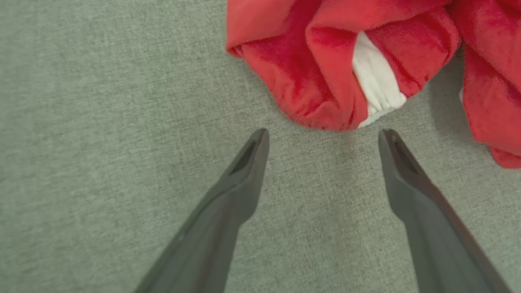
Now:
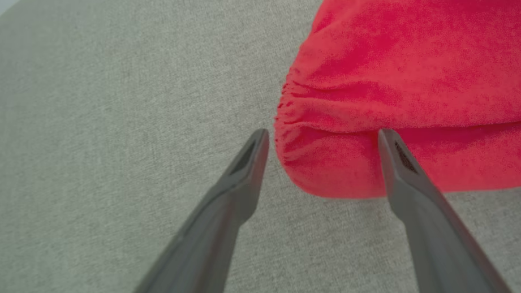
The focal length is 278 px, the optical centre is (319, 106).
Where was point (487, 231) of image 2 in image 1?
[127, 232]
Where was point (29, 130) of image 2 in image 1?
out of view
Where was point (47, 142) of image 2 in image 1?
out of view
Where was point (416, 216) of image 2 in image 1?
on the gripper
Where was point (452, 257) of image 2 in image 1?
on the gripper
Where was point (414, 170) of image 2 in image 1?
on the gripper
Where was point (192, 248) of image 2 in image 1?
on the gripper
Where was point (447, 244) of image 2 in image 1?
on the gripper
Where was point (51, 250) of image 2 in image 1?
out of view
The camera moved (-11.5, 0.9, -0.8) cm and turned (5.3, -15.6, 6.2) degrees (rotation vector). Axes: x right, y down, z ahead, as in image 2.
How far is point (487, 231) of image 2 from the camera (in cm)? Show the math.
Same point in image 1: (127, 232)
Lens distortion: too large to triangulate
Depth ≈ 12.4 cm
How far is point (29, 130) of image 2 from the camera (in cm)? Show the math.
Same point in image 1: out of view, so can't triangulate
Depth ≈ 18.8 cm
